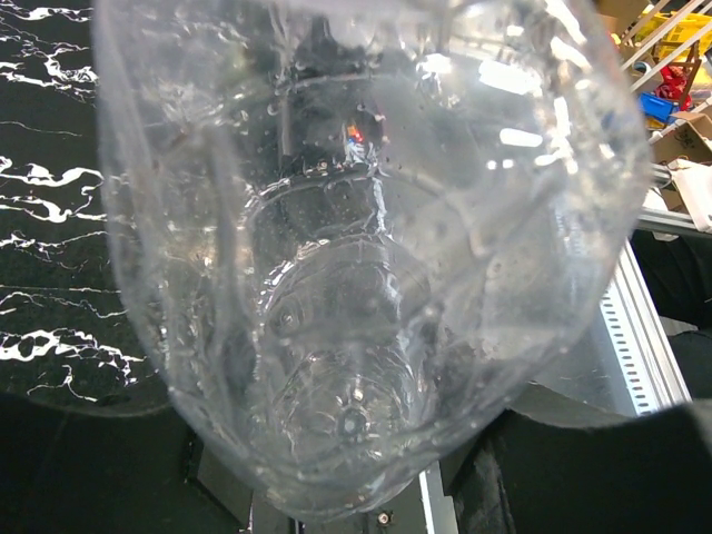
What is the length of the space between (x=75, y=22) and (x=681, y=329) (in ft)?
3.954

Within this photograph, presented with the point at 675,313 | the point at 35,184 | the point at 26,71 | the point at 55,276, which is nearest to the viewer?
the point at 55,276

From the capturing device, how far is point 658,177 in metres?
0.815

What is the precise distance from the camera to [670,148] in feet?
6.319

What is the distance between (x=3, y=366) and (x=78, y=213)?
151mm

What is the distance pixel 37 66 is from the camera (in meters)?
0.464

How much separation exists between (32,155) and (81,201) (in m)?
0.067

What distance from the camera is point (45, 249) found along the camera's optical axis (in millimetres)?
391

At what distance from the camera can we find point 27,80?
45.2 cm

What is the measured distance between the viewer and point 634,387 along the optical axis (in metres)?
0.595

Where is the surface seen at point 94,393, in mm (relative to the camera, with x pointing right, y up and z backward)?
(-220, -102, -359)

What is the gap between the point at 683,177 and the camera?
0.809m

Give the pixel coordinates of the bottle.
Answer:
(356, 278)

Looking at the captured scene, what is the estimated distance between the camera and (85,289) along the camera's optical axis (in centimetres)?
39.0

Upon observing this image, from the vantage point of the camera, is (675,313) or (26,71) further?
(675,313)

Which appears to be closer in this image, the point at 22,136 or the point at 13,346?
the point at 13,346

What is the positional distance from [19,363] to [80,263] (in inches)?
3.85

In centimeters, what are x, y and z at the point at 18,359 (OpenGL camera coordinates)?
(-27.7, -7.2, -35.0)
